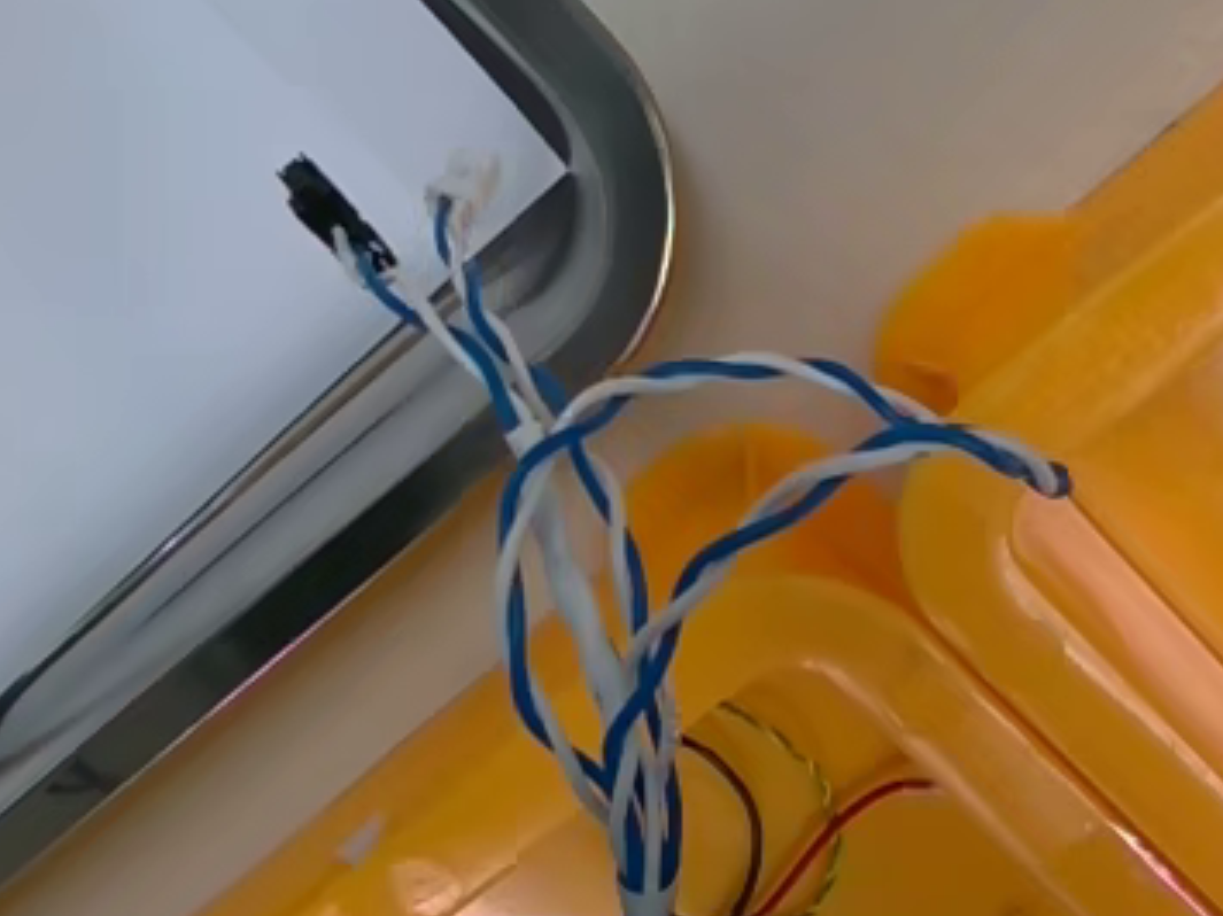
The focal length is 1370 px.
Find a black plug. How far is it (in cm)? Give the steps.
Position in the image: (311, 194)
Edges: (287, 169), (379, 271)
Span in pixels = √((379 - 287)² + (271 - 169)²) = 137 px
Actual span ≈ 2.3 cm
Depth = focal length × actual span / span in pixels = 1370 × 2.3 / 137 = 23.0 cm
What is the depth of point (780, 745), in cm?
26.7
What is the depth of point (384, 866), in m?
0.196
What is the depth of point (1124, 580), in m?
0.245
